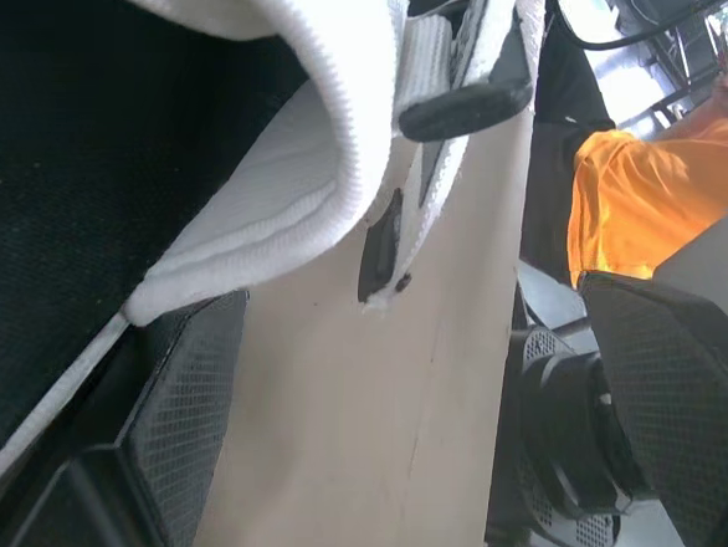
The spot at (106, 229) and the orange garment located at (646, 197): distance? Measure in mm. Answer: Roughly 933 mm in a straight line.
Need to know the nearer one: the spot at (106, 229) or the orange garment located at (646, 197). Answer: The spot at (106, 229) is the nearer one.
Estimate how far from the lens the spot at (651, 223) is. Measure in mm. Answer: Looks like 829 mm.
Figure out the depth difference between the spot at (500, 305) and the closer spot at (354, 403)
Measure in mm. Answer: 51 mm more distance.
